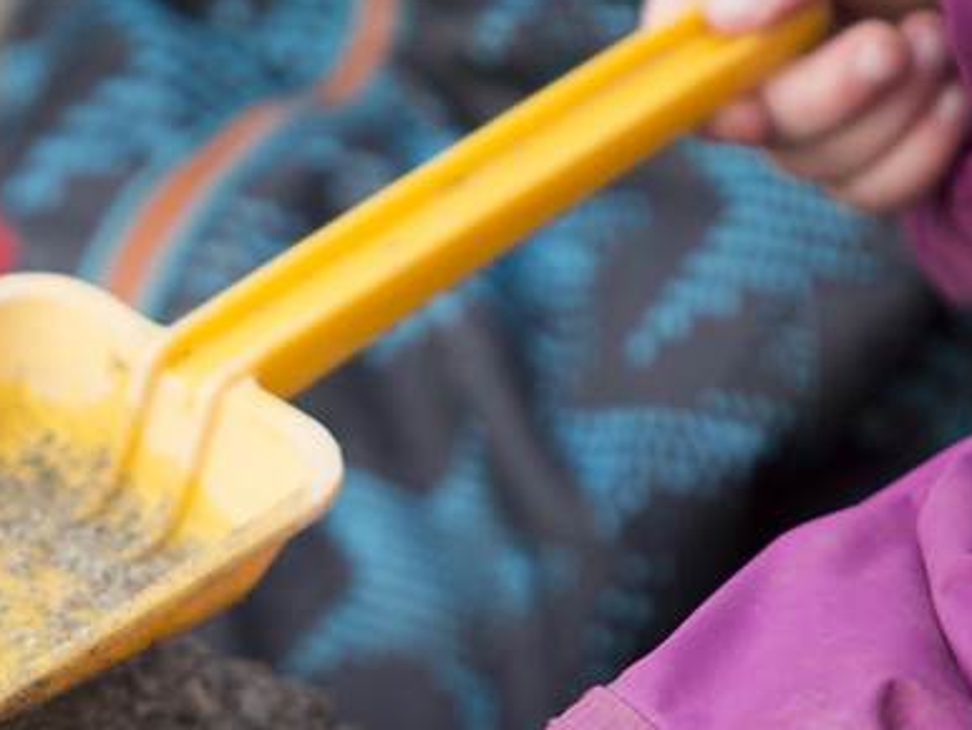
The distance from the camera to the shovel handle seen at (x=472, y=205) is 39cm.
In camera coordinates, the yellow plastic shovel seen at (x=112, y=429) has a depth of 38cm.
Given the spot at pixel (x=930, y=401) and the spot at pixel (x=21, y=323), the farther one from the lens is the spot at pixel (x=930, y=401).
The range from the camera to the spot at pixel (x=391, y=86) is 57cm.
